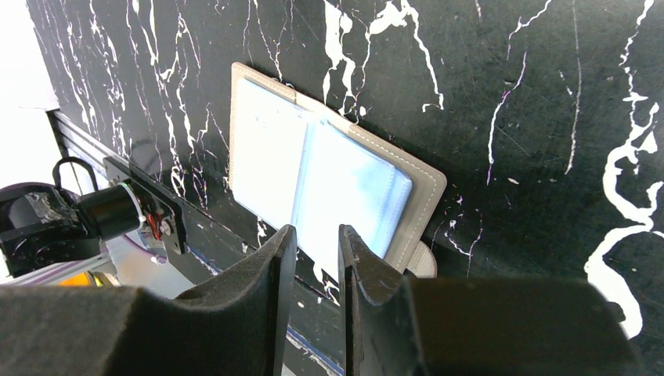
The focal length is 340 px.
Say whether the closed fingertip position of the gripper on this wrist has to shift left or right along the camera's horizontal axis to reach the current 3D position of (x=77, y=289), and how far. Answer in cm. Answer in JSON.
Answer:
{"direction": "left", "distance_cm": 1.7}

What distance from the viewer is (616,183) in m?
0.120

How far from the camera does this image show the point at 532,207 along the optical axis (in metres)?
0.141

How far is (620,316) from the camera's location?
0.133m

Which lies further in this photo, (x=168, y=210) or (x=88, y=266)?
(x=88, y=266)

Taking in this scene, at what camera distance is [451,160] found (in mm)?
156

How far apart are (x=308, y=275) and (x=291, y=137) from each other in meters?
0.114

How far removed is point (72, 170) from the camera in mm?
622

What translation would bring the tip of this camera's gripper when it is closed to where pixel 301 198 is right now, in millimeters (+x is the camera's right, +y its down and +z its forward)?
(-12, -13, 64)

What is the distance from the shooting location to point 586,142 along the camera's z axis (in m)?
0.121

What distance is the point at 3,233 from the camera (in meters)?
0.318

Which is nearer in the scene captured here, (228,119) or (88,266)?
(228,119)

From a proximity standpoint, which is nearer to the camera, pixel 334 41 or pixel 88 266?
pixel 334 41

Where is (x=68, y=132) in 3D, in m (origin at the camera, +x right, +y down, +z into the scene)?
(-0.455, -0.101, 0.578)

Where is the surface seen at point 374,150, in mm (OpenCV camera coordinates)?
(21, -20, 170)

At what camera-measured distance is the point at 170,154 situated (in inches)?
13.57

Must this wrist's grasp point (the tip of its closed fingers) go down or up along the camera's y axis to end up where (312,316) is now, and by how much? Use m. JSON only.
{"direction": "down", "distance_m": 0.087}

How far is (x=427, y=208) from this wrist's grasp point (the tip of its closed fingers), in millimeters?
55

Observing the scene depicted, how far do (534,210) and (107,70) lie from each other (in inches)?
17.06

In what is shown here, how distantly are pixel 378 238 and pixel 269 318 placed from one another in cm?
9.5

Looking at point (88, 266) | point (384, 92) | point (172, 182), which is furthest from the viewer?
point (88, 266)

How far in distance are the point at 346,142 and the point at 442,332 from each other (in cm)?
14.8

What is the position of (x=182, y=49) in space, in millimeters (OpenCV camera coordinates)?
(-118, -112, 265)

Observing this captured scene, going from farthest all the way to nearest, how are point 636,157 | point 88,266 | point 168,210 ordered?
point 88,266 → point 168,210 → point 636,157

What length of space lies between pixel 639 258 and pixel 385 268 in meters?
0.102

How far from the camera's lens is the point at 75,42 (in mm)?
409
